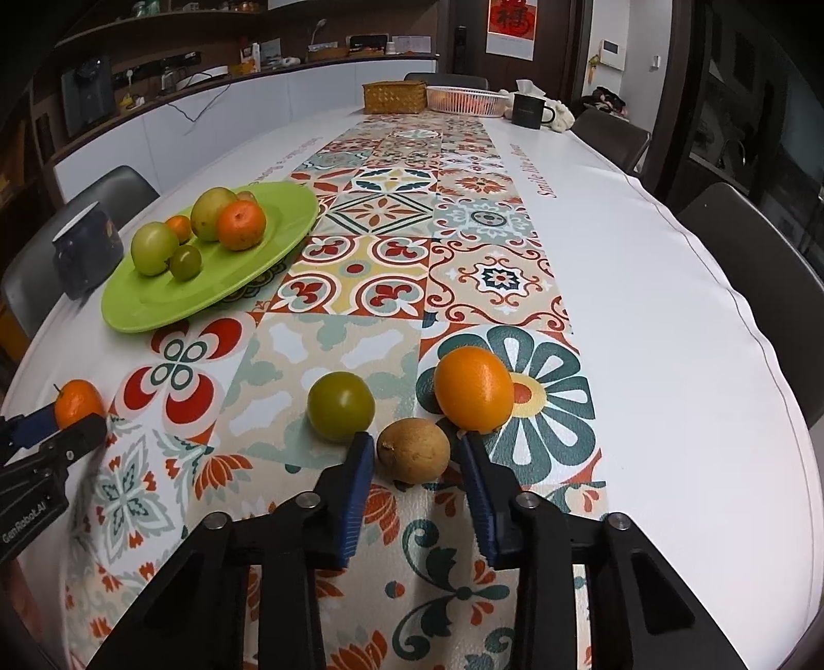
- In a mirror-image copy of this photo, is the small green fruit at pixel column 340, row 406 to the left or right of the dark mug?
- right
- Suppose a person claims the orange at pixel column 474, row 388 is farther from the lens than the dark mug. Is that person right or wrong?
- wrong
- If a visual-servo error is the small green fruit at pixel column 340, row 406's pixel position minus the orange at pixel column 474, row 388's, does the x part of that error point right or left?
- left
